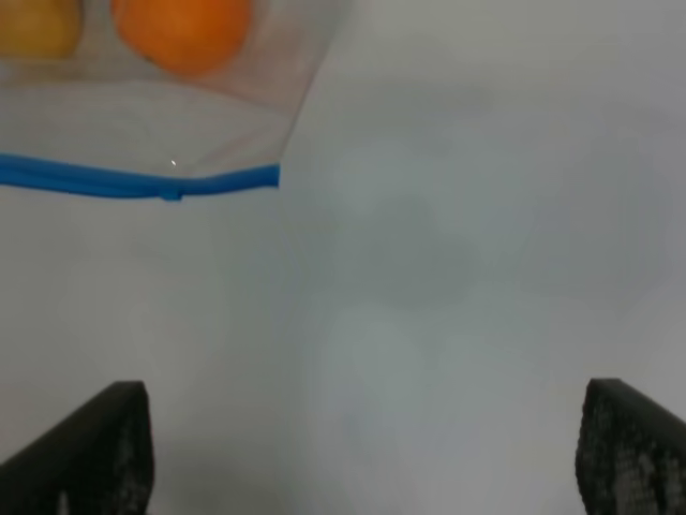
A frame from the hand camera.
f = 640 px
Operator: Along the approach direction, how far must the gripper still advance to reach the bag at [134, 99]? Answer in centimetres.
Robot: 30.6 cm
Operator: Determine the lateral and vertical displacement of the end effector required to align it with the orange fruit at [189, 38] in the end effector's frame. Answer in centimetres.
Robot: left: 8.4 cm, up: 5.2 cm
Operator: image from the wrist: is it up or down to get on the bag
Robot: up
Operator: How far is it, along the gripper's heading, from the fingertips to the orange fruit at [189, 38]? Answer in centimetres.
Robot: 26.5 cm
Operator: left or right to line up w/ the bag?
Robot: left
